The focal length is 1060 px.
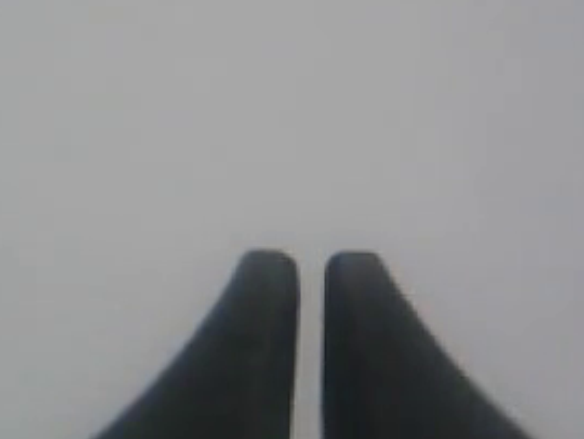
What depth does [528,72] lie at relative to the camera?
1.785ft

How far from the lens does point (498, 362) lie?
0.616 meters

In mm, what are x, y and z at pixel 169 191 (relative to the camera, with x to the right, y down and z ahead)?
(-67, -16, 588)

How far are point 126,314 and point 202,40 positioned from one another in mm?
171

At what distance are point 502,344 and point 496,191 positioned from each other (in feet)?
0.307

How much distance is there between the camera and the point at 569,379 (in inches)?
24.26

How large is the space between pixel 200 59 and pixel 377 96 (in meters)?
0.095

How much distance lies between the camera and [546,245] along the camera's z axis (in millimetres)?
584

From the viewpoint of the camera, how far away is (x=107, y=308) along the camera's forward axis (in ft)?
2.042

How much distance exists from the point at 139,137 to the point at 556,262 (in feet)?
0.780

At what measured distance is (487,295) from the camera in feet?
1.967

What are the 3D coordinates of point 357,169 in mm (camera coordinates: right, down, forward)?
(36, -27, 574)

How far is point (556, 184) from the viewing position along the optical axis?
22.39 inches

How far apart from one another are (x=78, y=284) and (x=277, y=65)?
17.4 cm

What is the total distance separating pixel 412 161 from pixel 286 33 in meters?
0.097

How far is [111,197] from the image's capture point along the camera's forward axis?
1.943ft

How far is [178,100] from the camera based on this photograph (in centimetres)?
56.5

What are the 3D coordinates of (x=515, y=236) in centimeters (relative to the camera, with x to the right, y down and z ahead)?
(12.2, 0.9, 58.4)
